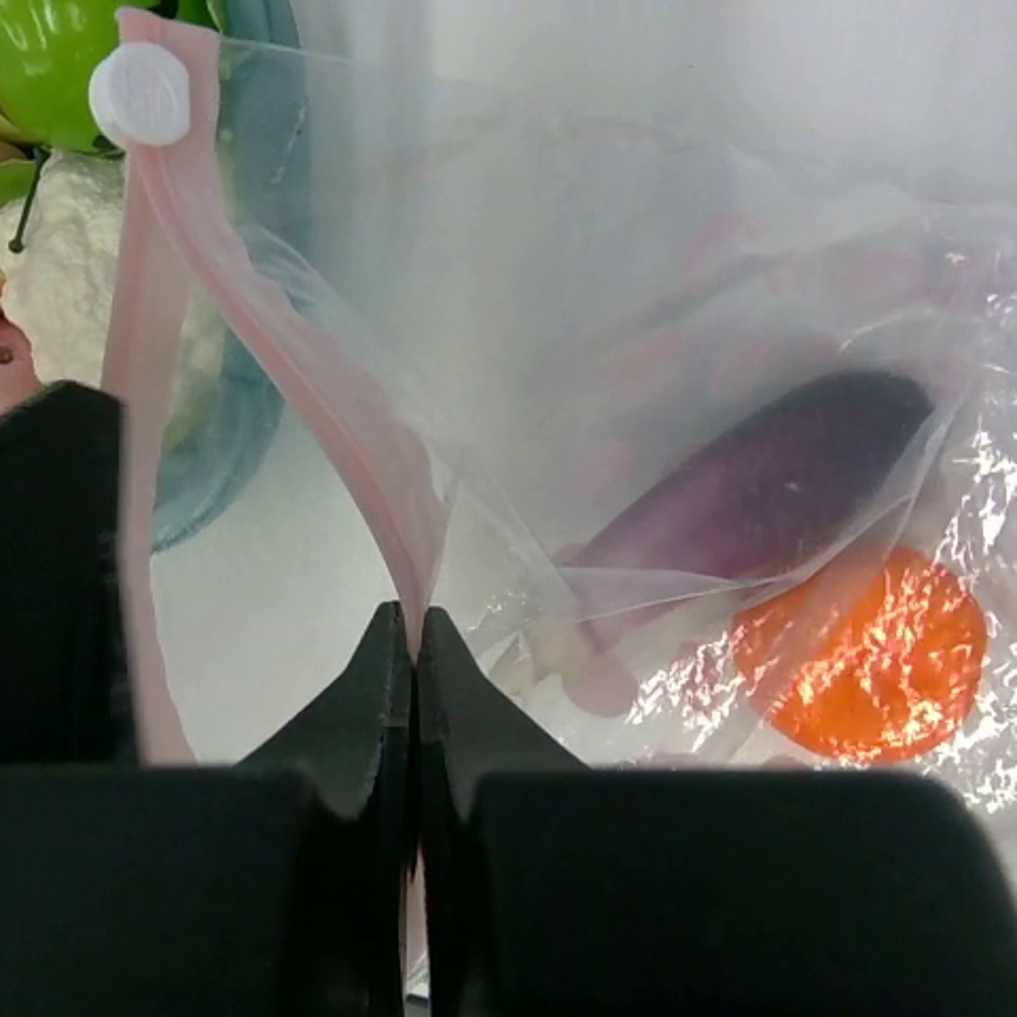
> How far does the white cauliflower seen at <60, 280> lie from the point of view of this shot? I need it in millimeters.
291 millimeters
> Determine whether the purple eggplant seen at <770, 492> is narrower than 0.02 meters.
no
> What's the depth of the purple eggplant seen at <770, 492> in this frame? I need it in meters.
0.302 meters
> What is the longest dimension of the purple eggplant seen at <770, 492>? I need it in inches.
4.3 inches
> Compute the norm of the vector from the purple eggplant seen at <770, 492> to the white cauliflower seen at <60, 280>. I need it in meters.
0.266 meters
